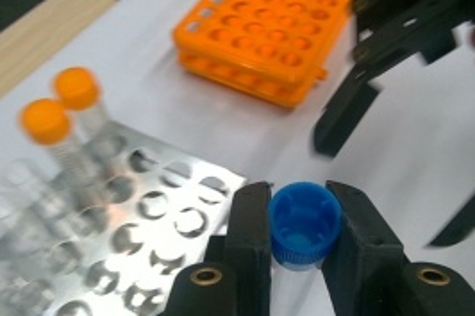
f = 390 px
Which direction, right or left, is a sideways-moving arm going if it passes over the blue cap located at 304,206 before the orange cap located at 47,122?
left

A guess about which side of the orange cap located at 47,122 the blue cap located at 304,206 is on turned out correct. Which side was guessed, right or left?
right

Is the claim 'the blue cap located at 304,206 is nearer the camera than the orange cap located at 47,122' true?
yes

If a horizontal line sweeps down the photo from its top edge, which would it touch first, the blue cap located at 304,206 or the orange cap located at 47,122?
the orange cap

